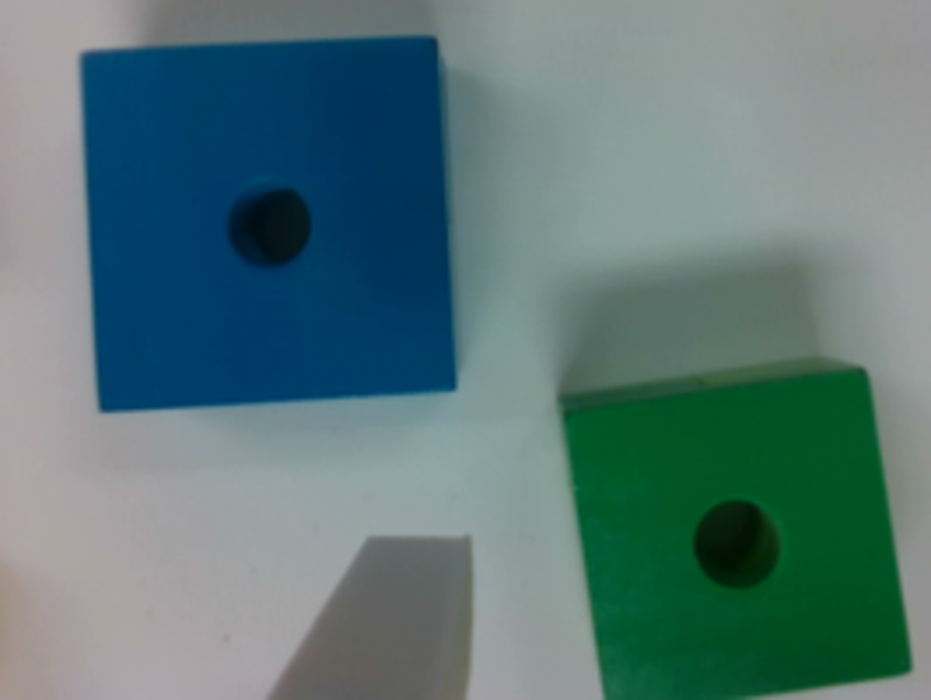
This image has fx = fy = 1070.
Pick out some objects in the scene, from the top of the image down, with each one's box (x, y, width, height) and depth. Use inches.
- blue cube: [84, 38, 371, 372]; 9.0 in
- green cube: [564, 360, 346, 340]; 9.0 in

